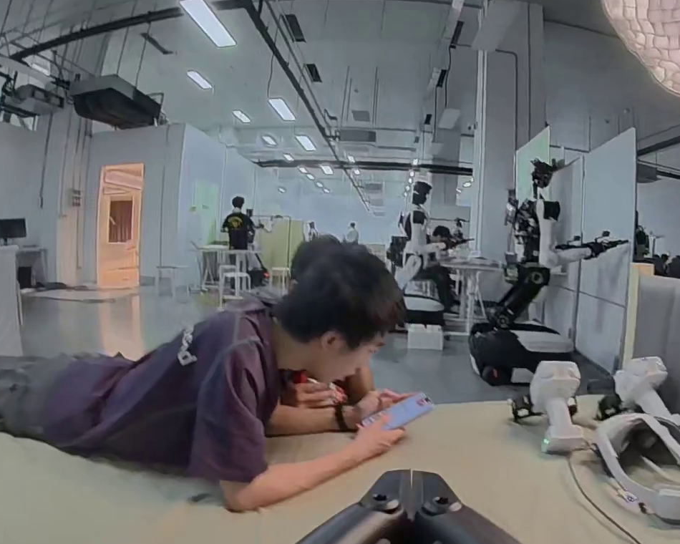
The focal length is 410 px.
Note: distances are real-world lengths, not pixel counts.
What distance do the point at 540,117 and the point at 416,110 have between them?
114.16 inches

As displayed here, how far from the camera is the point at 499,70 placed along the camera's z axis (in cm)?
547.1

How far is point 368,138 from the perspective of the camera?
7790 millimetres

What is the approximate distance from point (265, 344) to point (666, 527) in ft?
2.344

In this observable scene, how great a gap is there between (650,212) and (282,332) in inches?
364.29

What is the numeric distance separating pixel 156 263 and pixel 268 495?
23.019ft

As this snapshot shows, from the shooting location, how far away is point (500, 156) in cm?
554.6

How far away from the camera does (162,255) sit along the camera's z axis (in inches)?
268.66

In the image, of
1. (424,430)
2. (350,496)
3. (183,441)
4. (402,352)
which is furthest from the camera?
(402,352)

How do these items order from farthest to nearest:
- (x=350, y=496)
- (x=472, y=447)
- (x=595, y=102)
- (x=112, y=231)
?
(x=112, y=231)
(x=595, y=102)
(x=472, y=447)
(x=350, y=496)

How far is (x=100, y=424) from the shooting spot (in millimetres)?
661

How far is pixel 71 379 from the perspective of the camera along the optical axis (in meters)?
0.727

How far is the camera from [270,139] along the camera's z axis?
801.9cm

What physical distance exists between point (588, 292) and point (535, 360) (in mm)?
1018

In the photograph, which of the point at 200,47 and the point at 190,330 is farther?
the point at 200,47

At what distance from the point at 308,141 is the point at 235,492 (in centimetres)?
792.5

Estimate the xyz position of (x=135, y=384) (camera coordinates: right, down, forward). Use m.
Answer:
(-0.386, 0.199, 0.686)

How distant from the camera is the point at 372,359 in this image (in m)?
3.165

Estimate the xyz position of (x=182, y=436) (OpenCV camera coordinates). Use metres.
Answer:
(-0.286, 0.279, 0.648)

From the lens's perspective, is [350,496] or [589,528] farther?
[350,496]

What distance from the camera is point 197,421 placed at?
58.8cm

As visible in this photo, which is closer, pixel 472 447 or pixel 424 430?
pixel 472 447

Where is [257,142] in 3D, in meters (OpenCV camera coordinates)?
(-1.737, -2.627, 8.012)
